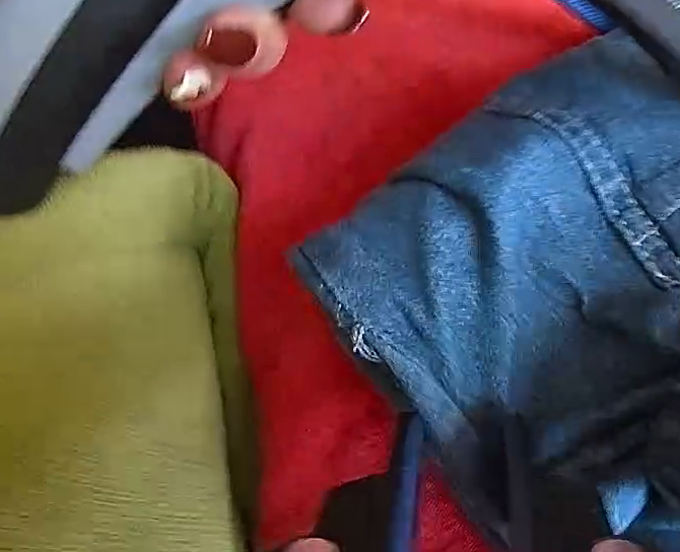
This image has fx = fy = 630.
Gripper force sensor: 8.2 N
Can you tell how much farther the camera is from the surface at (186, 261) than from the surface at (458, 306) in centimeters? -> Around 7.0 centimetres.
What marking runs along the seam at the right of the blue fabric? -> A line of pale stitching runs along the seam.
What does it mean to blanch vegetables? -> Boil briefly, then cool in ice water.
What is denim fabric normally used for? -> Making clothes such as jeans.
Depth estimate for the pants at (568, 263), please. Answer in centimeters. -> Around 12.2 centimetres.
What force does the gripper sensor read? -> The gripper force sensor reads 8.2 N.
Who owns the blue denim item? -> Can't tell from the photo.
Which of the surface at (468, 71) and the surface at (151, 278) is at the front, depth-wise? -> The surface at (151, 278).
